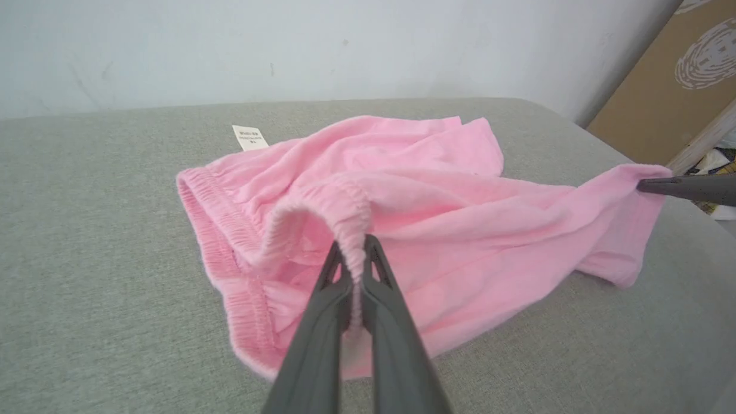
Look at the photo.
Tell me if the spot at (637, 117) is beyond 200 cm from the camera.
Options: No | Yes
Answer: No
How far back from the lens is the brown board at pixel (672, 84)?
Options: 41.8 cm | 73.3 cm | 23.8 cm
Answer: 73.3 cm
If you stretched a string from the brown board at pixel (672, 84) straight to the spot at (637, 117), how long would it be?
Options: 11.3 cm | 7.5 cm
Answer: 11.3 cm
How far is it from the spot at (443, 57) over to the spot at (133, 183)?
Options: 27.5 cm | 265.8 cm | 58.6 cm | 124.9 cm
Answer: 58.6 cm
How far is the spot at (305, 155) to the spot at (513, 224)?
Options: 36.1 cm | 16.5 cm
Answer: 16.5 cm
